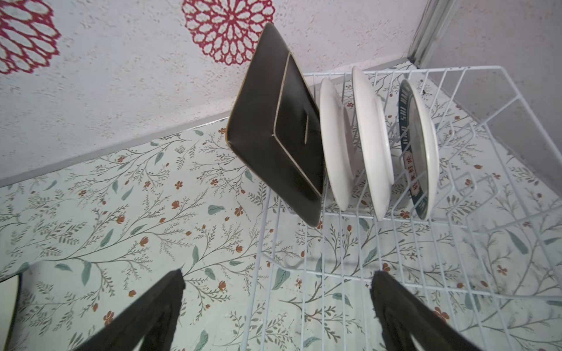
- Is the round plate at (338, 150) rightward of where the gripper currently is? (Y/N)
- Y
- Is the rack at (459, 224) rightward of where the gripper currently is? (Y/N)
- Y
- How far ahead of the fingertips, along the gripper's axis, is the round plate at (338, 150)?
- 14.8 centimeters
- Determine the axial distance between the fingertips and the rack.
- 16.6 centimeters
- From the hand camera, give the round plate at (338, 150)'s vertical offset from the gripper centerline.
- Up by 0.6 centimeters
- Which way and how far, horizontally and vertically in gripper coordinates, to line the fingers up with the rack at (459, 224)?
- Right by 27.6 centimeters, then down by 11.4 centimeters
